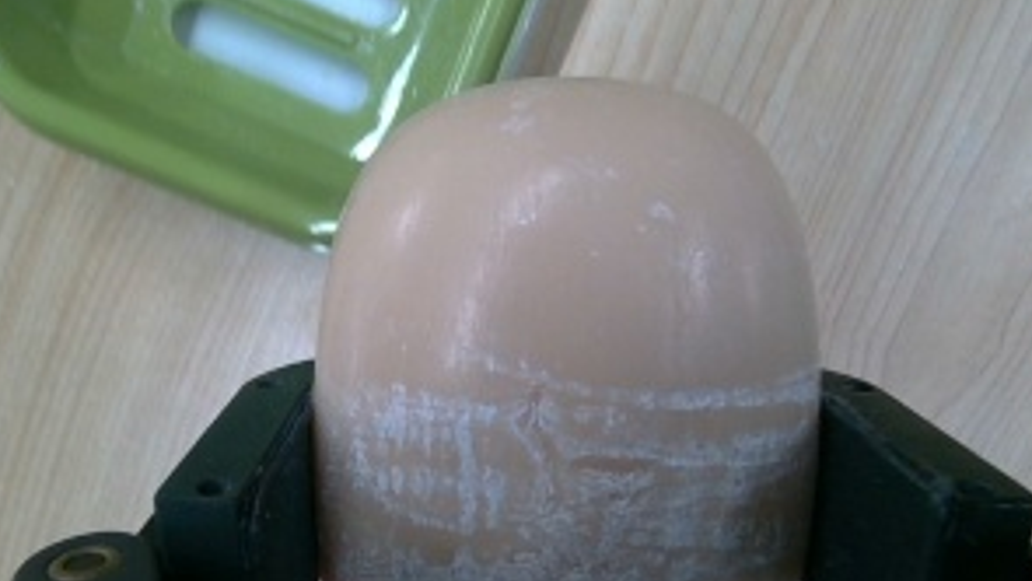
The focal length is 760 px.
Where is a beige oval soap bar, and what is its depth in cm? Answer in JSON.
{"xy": [571, 376], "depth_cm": 6.5}
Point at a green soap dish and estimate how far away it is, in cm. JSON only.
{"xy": [236, 89], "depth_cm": 15.0}
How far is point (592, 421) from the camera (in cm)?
6.6
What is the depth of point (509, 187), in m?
0.07
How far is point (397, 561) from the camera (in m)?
0.07
